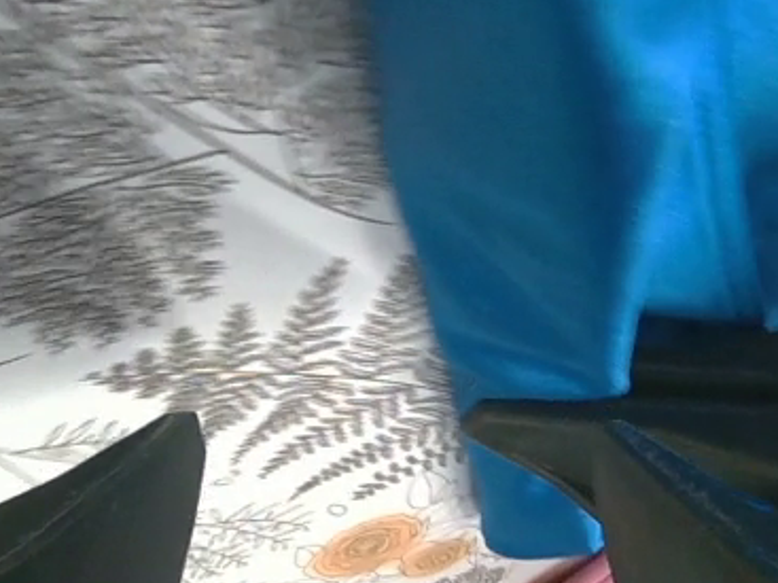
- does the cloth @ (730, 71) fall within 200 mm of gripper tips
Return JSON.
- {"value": true}
